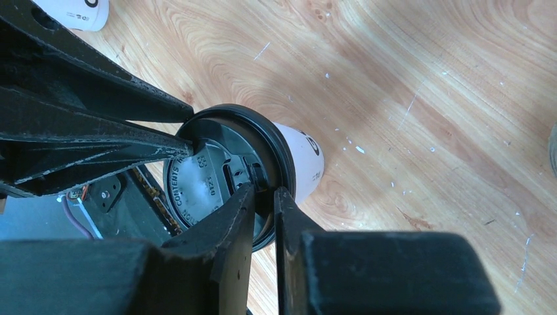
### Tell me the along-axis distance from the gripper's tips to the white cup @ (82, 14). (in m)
0.270 meters.

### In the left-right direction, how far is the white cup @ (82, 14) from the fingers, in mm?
Left: 233 millimeters.

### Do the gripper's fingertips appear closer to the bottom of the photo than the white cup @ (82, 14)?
Yes.

